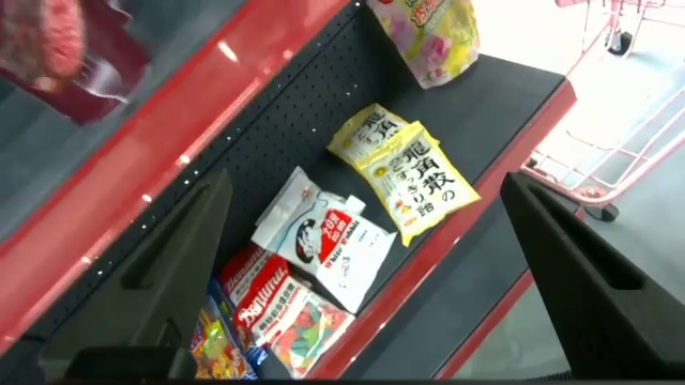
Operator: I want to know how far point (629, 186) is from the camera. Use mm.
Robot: 825
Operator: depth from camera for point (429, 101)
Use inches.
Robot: 26.2
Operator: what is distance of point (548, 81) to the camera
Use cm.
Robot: 57.9
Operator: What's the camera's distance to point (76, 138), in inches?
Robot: 8.6
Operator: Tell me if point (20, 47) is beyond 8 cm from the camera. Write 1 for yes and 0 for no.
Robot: 1
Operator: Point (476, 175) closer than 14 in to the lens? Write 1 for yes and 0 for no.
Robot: 0
